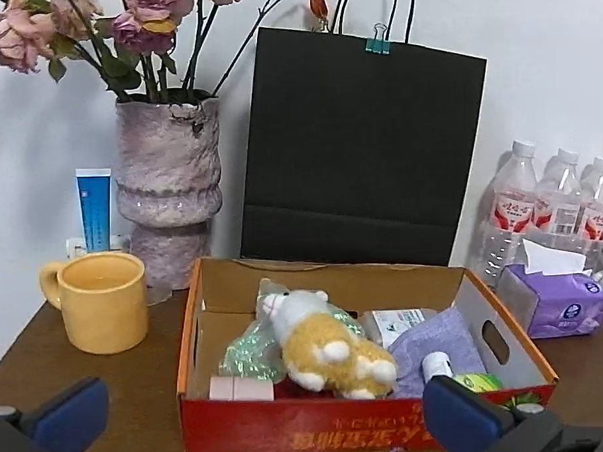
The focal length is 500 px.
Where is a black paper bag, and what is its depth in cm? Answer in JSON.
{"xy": [362, 144], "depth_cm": 53.2}
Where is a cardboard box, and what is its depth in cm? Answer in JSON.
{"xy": [284, 428], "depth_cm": 37.6}
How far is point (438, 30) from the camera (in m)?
0.576
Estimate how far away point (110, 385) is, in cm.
46.4
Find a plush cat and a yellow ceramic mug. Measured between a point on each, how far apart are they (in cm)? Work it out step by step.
Plush cat: pixel (325, 353), depth ~ 38.5 cm
Yellow ceramic mug: pixel (81, 293), depth ~ 47.0 cm
Offset across the image ~ 23.4 cm
Depth offset = 47.0 - 38.5 = 8.5 cm
Distance = sqrt(offset across the image**2 + depth offset**2) = sqrt(23.4**2 + 8.5**2) = 24.9 cm
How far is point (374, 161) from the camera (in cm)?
53.8
